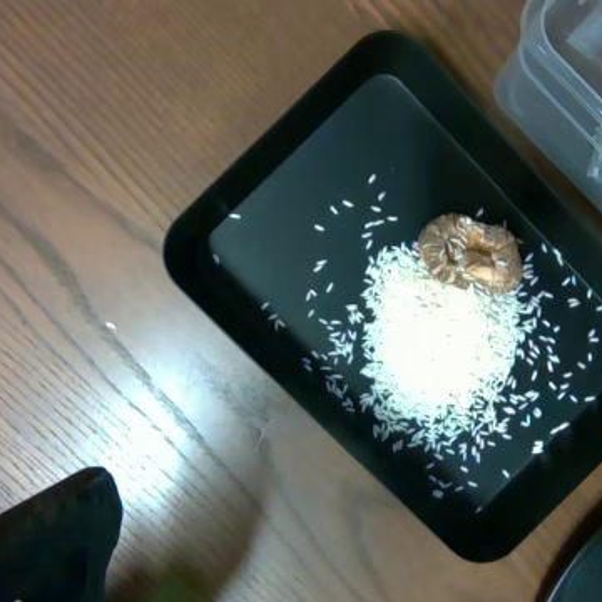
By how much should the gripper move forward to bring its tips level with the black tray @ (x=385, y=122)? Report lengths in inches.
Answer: Roughly 10.8 inches ahead of the tips.
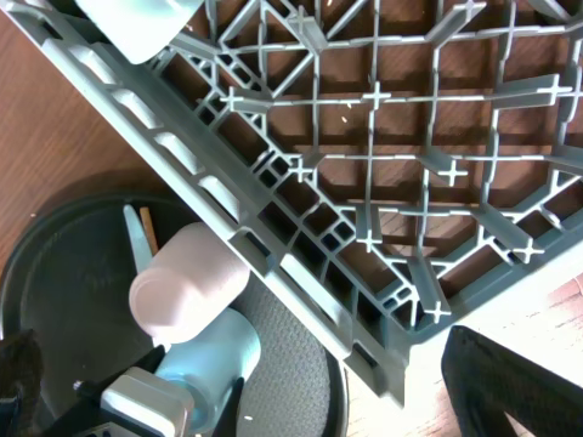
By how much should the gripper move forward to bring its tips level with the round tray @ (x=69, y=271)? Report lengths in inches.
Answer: Roughly 10.2 inches ahead of the tips.
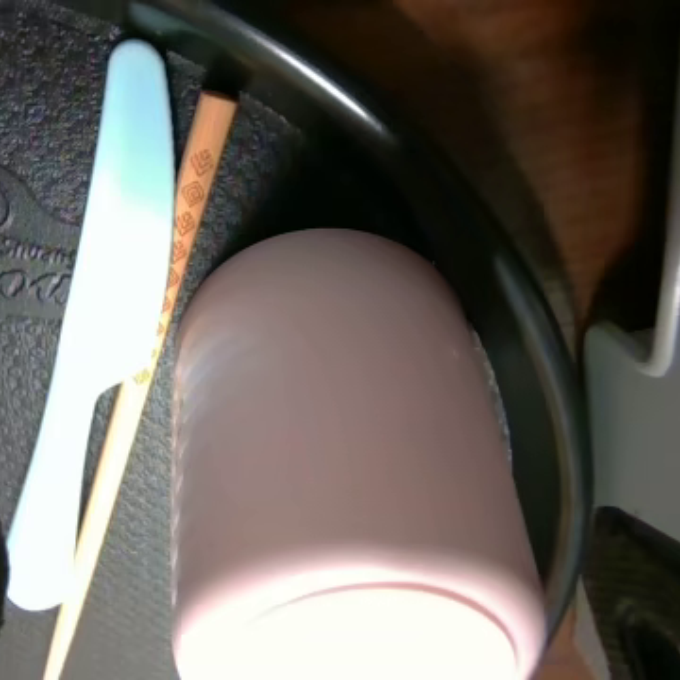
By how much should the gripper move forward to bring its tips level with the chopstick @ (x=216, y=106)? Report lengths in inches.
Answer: Roughly 2.4 inches ahead of the tips.
